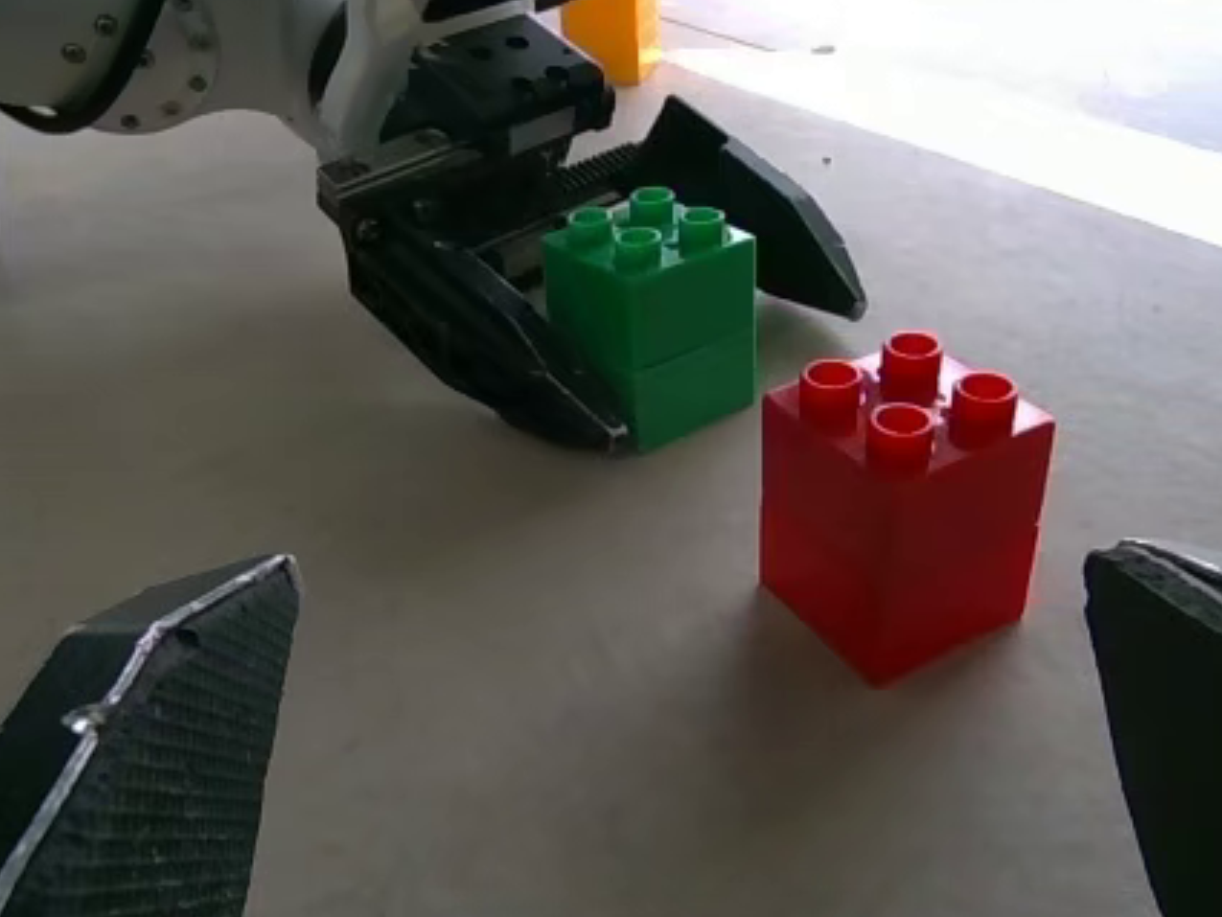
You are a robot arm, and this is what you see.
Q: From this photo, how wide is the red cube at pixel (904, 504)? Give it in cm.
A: around 4.2 cm
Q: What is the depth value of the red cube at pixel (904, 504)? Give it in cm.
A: around 15.7 cm
